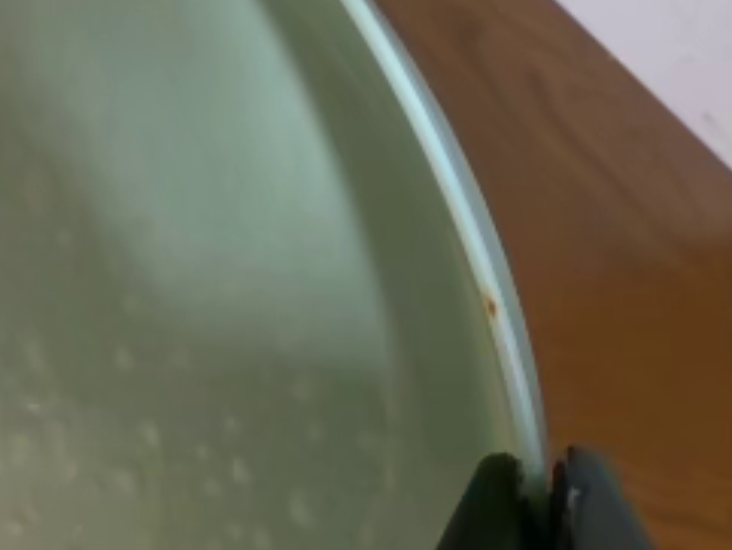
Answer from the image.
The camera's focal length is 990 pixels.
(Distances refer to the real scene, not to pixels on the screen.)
What is the direct line distance between the point at (x=451, y=83) and the point at (x=602, y=387)?
Answer:
approx. 21 centimeters
Distance from camera: which is greater, the point at (x=687, y=34) or the point at (x=451, y=83)?
Answer:
the point at (x=687, y=34)
please estimate depth for the point at (x=639, y=442)
Answer:
approx. 63 centimeters
For this image, determine the depth of the point at (x=681, y=262).
Answer:
approx. 72 centimeters
What's the distance from my viewpoint to the point at (x=554, y=320)?
Answer:
approx. 58 centimeters
How much distance separates the camera from the point at (x=602, y=387)?
Answer:
approx. 61 centimeters
